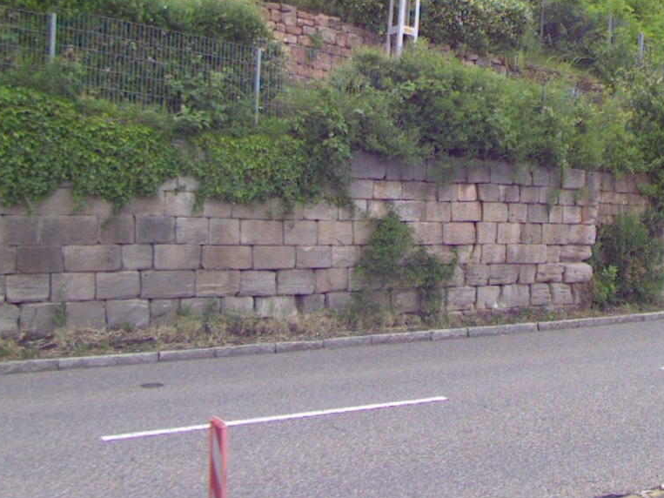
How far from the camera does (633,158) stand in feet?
49.6

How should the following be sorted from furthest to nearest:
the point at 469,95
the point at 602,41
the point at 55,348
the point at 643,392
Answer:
1. the point at 602,41
2. the point at 469,95
3. the point at 55,348
4. the point at 643,392

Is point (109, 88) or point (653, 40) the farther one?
point (653, 40)

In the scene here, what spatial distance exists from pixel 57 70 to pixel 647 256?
10.1m

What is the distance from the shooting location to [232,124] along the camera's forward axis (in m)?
10.7

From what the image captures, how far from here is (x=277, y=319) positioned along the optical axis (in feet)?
35.2

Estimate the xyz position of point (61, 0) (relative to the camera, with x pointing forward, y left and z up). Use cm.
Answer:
(1008, 309, 276)

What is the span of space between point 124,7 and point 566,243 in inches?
295

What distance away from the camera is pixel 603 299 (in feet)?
45.8

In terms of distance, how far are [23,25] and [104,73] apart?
1019 mm

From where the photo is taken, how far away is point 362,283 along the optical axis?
37.5 ft

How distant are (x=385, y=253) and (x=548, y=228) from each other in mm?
3156

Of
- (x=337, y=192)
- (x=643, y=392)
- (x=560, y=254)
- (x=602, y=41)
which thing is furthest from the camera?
(x=602, y=41)

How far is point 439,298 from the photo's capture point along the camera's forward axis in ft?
40.2

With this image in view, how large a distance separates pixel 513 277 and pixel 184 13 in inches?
240

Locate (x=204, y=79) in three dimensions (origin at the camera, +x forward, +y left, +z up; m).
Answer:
(10.25, 1.49, 1.93)

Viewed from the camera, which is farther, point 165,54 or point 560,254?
point 560,254

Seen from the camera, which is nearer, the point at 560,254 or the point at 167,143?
the point at 167,143

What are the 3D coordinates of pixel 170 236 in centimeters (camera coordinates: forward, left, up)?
(1024, 187, 15)

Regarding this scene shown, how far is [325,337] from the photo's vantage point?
10.7 metres

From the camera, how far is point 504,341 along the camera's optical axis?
10.7 metres

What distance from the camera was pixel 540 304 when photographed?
13.1m

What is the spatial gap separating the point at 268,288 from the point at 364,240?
1451 mm
